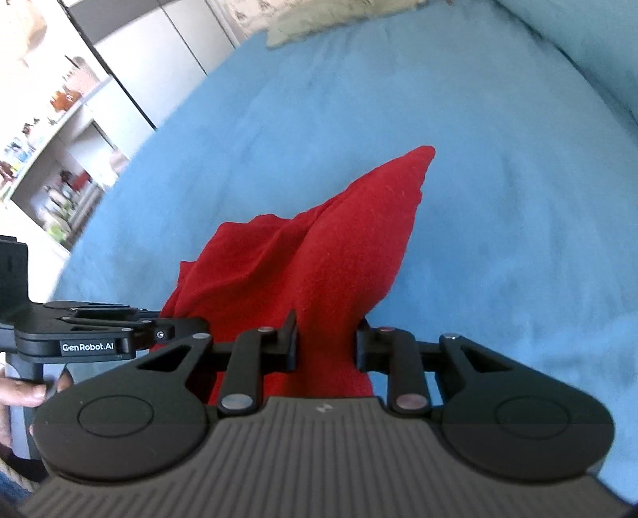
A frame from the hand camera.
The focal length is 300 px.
Camera-wise, the surface at x=462, y=320 or the surface at x=171, y=281, which is closer?
=> surface at x=462, y=320
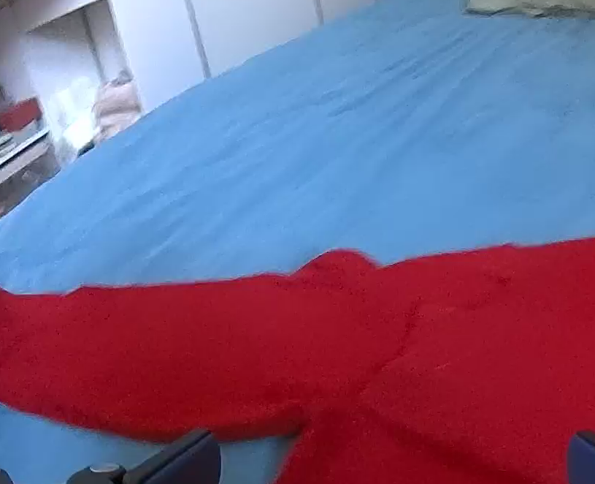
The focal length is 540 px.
Camera-wise, the surface at x=175, y=227 or the surface at x=212, y=275, which is closer?
=> surface at x=212, y=275
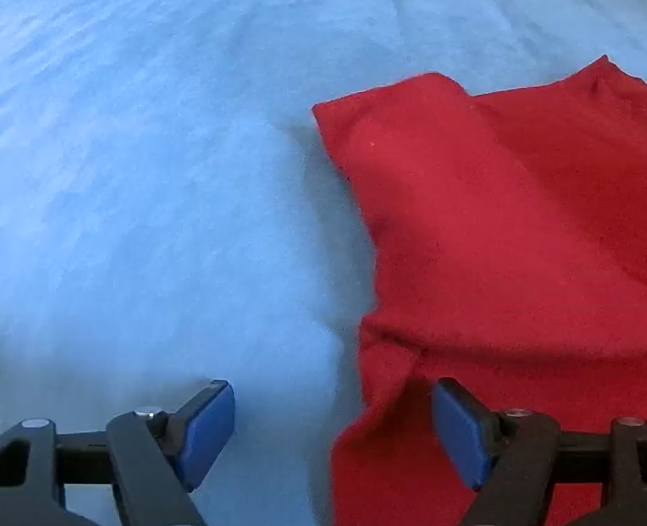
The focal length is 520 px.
Camera-wise, the surface at x=511, y=255 or the surface at x=636, y=433, which is closer?
=> surface at x=636, y=433
